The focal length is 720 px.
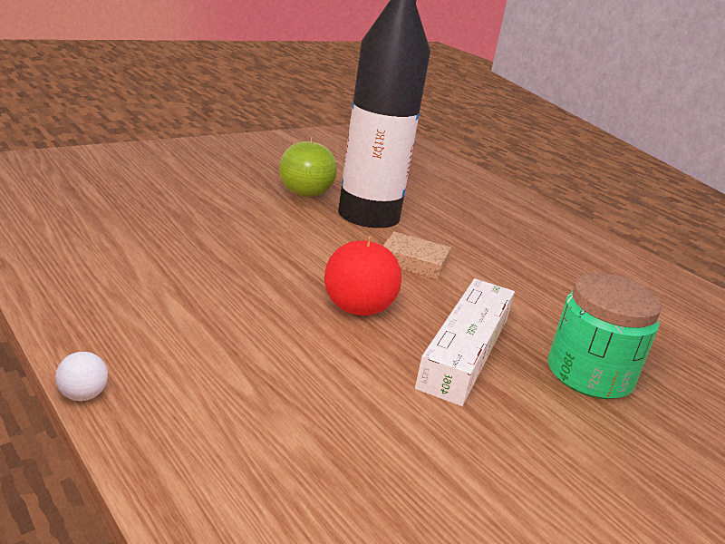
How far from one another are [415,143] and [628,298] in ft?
2.381

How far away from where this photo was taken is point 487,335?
699mm

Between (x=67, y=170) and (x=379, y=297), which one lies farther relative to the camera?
(x=67, y=170)

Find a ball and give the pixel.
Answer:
(82,376)

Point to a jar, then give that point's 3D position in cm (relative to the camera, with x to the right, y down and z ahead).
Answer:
[604,335], at (22.3, 5.9, 66.4)

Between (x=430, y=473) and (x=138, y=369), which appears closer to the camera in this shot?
(x=430, y=473)

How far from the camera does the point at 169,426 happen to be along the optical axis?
0.580 meters

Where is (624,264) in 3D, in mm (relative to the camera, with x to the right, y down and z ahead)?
(360, -11, 991)

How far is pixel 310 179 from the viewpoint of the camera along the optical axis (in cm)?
99.7

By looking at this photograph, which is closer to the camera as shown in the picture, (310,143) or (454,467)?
(454,467)

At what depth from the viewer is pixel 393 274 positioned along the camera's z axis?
743mm

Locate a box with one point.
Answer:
(464, 342)

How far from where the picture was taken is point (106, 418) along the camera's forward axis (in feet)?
1.896

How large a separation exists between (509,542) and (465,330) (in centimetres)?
22.6

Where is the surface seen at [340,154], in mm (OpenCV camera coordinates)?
(-38, -199, 1225)

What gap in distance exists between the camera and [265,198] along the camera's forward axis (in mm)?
1015

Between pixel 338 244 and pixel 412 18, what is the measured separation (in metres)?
0.290

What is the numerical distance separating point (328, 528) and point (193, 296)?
329 mm

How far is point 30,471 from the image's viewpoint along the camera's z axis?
1.520 m

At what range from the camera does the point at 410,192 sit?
3.655 ft
